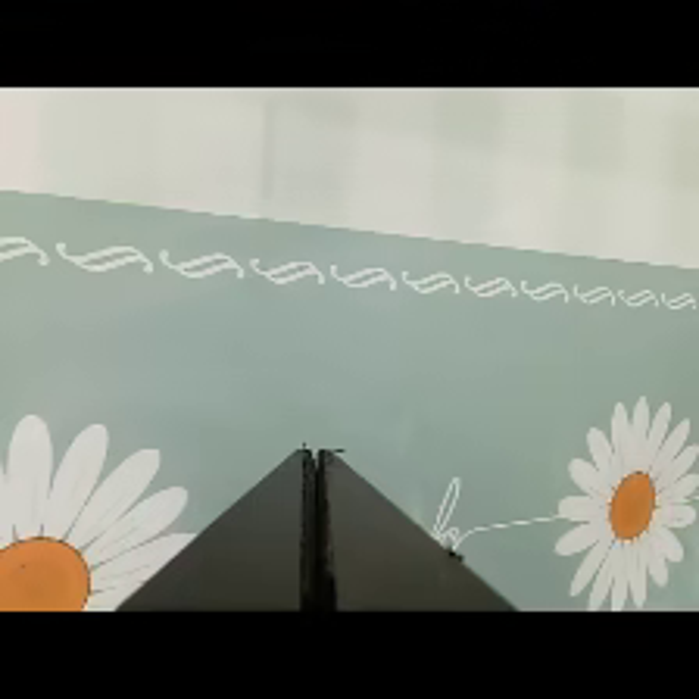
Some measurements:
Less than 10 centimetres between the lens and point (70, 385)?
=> nope
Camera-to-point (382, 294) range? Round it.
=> The estimated depth of point (382, 294) from the camera is 31 centimetres.
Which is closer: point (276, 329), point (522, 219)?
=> Looking at point (276, 329) and point (522, 219), what sits nearer the lens is point (276, 329).
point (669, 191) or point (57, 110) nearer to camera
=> Comparing point (669, 191) with point (57, 110), the nearer to the camera is point (57, 110).
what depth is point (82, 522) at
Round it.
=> From the lens, point (82, 522) is about 26 centimetres away.
